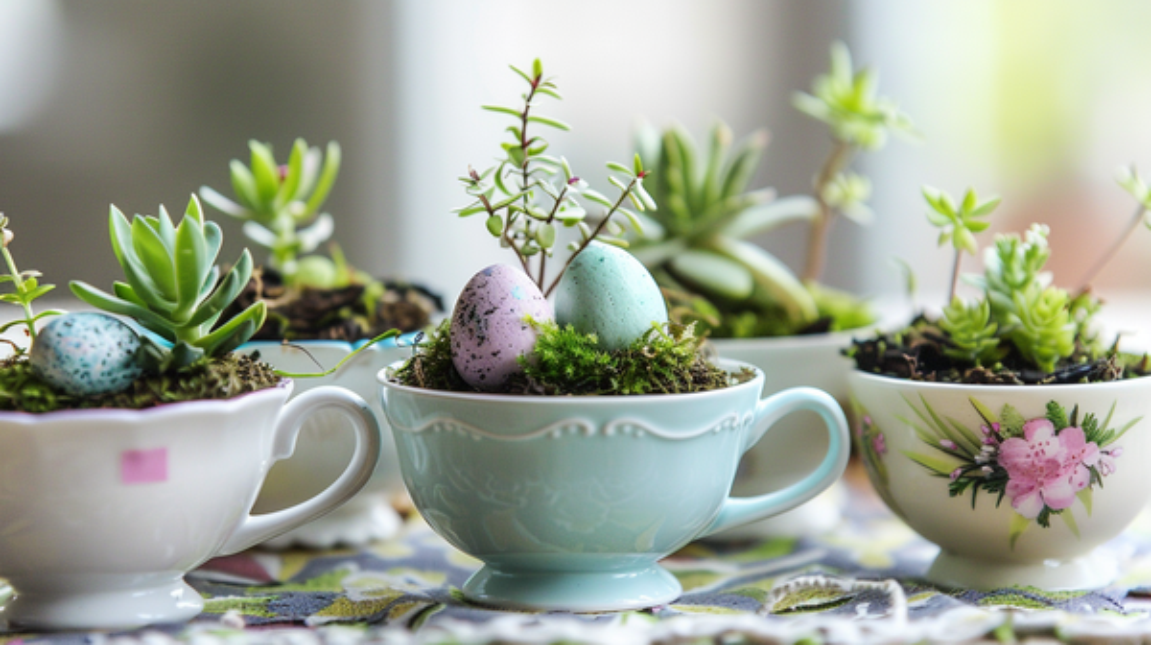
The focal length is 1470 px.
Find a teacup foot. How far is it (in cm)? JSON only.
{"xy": [574, 590], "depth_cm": 37.8}
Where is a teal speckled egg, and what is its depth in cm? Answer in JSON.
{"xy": [609, 296], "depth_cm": 37.7}
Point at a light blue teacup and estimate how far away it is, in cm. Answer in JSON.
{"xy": [589, 484], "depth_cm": 36.2}
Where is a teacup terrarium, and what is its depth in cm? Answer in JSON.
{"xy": [576, 404], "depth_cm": 35.5}
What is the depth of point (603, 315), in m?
0.376
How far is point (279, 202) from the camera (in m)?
0.483
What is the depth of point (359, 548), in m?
0.461
